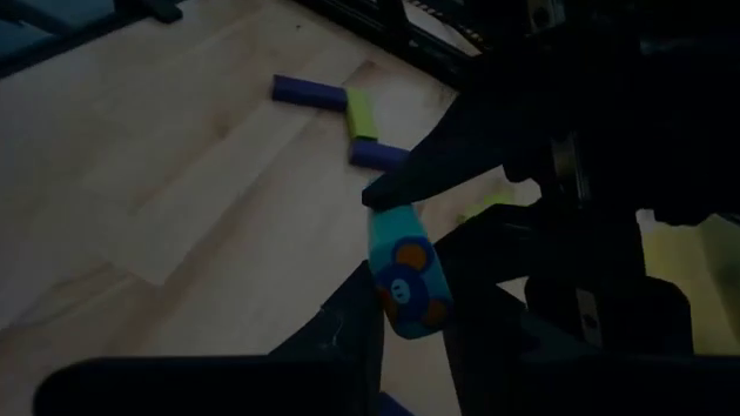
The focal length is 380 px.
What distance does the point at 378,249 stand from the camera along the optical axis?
8.8 centimetres

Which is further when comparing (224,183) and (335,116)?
(335,116)

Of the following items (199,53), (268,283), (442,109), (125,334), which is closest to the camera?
(125,334)

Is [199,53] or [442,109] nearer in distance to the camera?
[199,53]

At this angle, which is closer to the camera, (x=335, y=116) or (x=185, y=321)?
(x=185, y=321)

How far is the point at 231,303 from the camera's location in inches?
9.77

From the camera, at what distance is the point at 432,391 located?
0.257 m

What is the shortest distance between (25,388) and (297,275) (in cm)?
15.3

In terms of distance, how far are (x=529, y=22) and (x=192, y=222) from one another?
0.242m

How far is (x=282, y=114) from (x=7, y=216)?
217 mm

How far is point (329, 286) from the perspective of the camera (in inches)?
10.99

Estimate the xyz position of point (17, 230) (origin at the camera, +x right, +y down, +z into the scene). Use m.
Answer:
(-0.214, 0.014, 0.231)

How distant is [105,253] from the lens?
24.0 centimetres

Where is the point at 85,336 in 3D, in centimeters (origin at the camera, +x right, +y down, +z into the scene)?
(-15.8, 7.1, 21.1)

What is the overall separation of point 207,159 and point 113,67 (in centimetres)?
12.8

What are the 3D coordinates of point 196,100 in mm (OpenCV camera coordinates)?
(-156, -97, 345)

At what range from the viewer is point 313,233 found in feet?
0.990

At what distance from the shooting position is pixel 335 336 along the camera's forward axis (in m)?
0.063

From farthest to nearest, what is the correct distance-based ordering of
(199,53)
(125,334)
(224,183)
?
1. (199,53)
2. (224,183)
3. (125,334)

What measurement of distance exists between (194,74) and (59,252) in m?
0.204

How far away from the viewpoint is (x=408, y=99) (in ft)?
1.523

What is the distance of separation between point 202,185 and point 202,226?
0.038m

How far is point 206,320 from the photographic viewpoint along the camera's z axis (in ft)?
0.777
